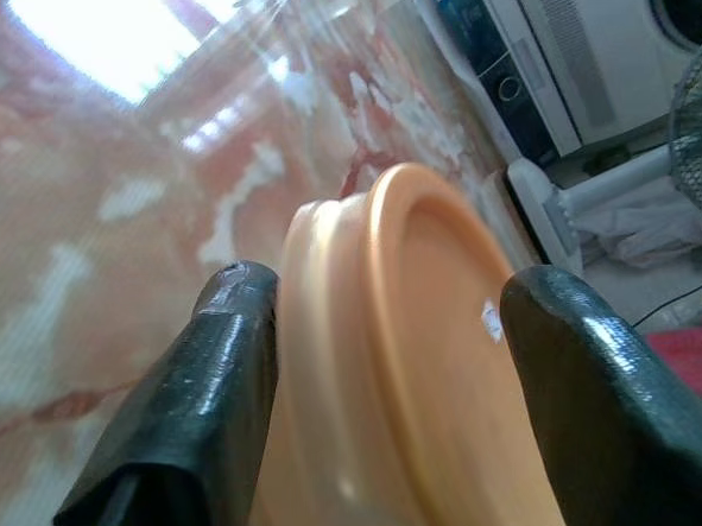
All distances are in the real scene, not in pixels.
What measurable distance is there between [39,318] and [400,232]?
0.263ft

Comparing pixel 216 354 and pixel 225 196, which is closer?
pixel 216 354

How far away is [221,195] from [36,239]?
65 mm

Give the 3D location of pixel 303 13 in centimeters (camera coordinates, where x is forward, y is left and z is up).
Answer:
(30.4, 2.9, 15.6)

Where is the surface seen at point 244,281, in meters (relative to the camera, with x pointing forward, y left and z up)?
(0.098, 0.021, -0.004)

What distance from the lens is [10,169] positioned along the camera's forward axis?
0.108 m

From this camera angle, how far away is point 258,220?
175mm

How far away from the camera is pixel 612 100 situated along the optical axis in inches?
40.02

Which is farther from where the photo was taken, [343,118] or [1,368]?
[343,118]

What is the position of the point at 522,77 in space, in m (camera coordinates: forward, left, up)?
(1.005, -0.361, 0.389)

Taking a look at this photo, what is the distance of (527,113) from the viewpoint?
1.065m

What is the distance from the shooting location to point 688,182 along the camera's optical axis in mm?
718

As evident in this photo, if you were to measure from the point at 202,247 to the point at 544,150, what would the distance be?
1.147 metres

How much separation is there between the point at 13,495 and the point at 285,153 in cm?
15.8

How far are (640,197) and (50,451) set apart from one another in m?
1.120

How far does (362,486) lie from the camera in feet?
0.272

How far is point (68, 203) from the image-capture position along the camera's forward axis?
0.380 ft

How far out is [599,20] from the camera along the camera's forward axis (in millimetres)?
894

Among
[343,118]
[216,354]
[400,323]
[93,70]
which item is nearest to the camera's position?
[216,354]

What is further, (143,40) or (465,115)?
(465,115)

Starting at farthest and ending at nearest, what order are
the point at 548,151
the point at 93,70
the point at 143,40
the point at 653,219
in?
the point at 548,151 > the point at 653,219 > the point at 143,40 > the point at 93,70

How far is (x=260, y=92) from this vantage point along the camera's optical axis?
0.708 feet

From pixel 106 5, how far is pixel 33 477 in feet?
0.454
